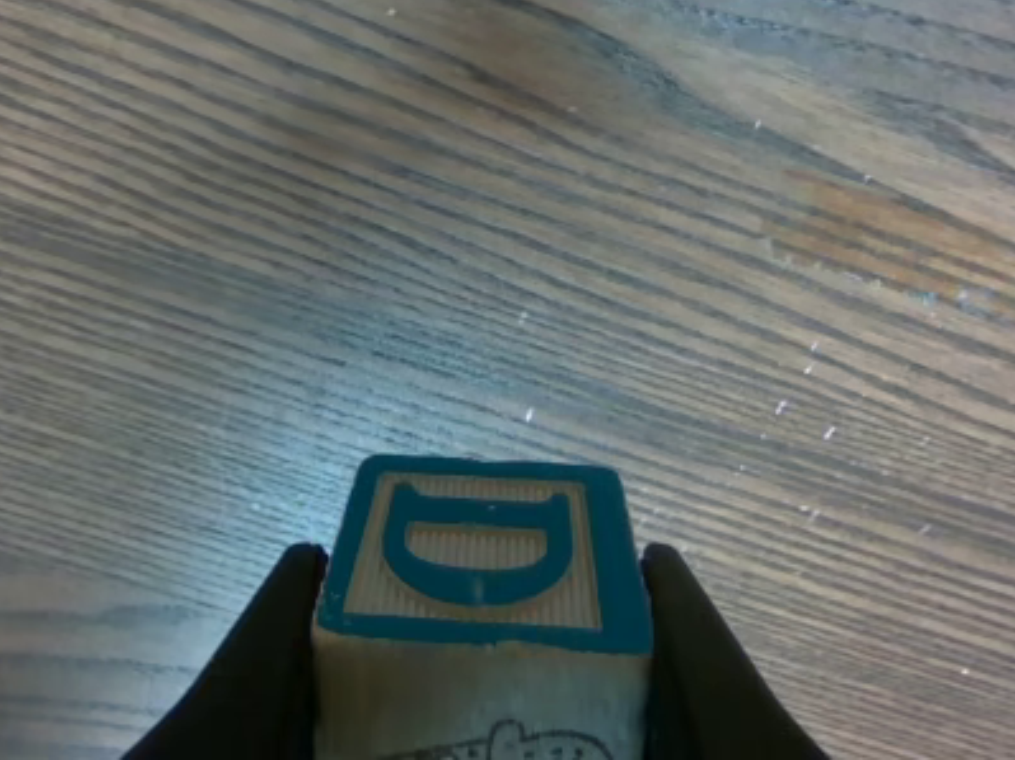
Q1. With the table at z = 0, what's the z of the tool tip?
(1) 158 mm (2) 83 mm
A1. 2

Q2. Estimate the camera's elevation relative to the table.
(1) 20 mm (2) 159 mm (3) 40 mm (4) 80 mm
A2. 2

